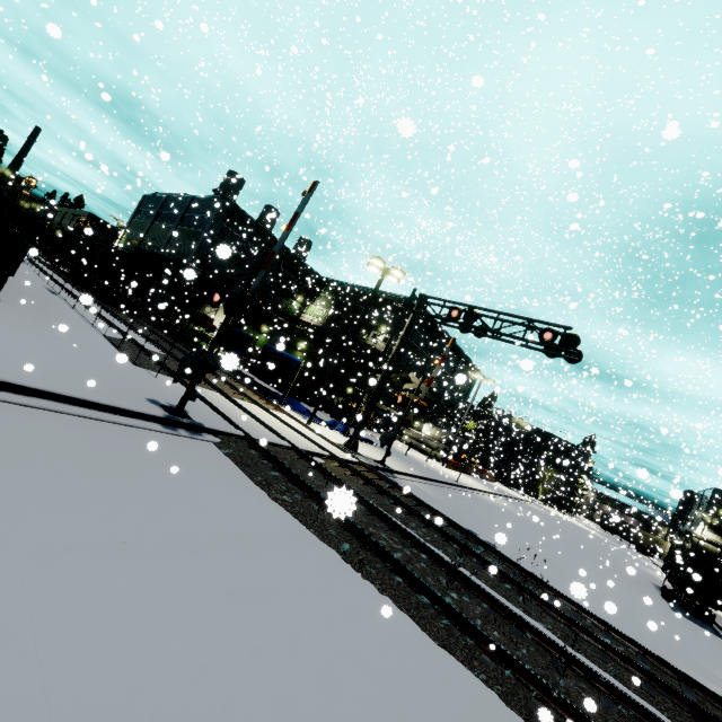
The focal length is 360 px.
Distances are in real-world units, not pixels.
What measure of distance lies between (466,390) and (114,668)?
5777 cm

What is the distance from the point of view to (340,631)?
4840 millimetres

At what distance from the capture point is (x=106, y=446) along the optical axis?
22.2 ft

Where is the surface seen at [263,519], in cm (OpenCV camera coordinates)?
(-187, 304, 693)

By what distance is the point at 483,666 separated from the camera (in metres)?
5.59

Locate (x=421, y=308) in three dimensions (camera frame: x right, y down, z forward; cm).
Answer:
(314, -273, 1877)

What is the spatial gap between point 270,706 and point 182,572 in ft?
6.17

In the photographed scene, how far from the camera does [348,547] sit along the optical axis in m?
7.37

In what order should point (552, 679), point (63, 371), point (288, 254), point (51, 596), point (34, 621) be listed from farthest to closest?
point (288, 254)
point (63, 371)
point (552, 679)
point (51, 596)
point (34, 621)

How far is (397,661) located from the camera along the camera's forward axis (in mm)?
4809

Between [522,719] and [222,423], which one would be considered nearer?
[522,719]

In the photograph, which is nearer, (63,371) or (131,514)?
(131,514)

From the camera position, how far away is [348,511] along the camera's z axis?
1.71 meters

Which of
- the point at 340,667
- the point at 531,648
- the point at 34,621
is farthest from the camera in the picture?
the point at 531,648

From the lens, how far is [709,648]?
1506 cm

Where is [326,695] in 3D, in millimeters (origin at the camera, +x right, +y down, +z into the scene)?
(-358, 3478, 3754)

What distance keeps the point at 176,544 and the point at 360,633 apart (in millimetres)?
2825

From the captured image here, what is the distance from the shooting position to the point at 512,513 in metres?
28.0

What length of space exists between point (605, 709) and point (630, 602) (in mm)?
13907

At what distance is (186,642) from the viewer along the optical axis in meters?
3.56

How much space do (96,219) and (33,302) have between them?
6591 centimetres

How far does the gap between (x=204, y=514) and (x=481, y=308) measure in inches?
556

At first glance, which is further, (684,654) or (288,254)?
(288,254)
